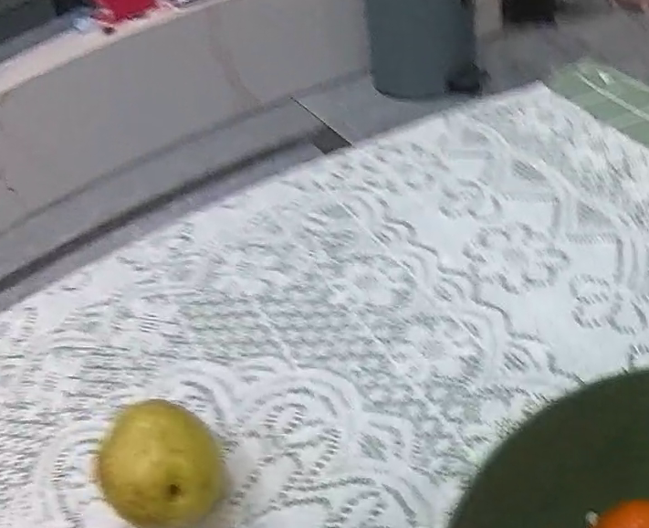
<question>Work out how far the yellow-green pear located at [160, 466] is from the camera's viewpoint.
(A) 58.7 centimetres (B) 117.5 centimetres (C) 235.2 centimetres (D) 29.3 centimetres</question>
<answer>D</answer>
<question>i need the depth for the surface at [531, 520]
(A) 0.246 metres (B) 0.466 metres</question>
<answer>A</answer>
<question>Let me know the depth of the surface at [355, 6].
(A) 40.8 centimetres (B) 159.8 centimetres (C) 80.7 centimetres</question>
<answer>B</answer>
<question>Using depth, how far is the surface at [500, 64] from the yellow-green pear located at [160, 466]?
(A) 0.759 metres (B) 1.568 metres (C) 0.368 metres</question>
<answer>B</answer>
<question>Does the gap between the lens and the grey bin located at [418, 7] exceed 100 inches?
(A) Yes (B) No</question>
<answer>B</answer>
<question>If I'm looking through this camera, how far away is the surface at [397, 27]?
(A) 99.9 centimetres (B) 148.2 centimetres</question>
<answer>B</answer>
